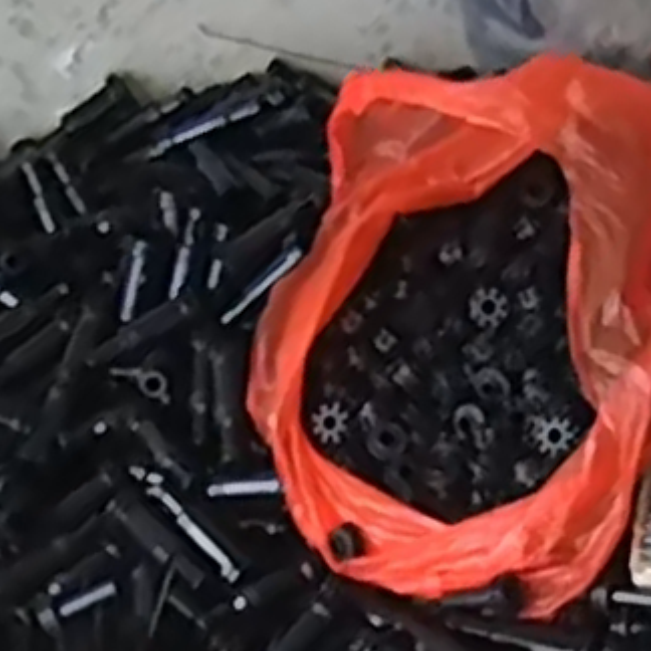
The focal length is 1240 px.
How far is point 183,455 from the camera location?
64.1 centimetres

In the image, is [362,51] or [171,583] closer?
[171,583]

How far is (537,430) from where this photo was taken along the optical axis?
0.57m

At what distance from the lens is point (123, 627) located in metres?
0.59

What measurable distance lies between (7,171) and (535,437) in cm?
36.7

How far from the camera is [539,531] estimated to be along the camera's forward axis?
0.53 m

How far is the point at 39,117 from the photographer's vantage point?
81.2 centimetres

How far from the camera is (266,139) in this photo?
78.3cm

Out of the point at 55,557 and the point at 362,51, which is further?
the point at 362,51

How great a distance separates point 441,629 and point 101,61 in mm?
437

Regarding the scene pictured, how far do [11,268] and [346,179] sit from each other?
203mm

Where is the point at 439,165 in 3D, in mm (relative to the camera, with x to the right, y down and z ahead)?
(60, -83, 657)

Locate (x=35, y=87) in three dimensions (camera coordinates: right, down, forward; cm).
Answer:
(-17.5, -14.4, 80.5)

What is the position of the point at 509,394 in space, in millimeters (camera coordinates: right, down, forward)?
(88, 33, 591)

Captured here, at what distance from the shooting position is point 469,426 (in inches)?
23.22

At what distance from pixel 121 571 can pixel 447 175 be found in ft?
0.86

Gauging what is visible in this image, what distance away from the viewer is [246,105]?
778 mm

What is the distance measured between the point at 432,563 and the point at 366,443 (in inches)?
2.80

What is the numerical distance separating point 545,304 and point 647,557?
0.451 ft

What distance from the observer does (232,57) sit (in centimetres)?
82.6

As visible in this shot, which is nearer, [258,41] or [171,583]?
[171,583]
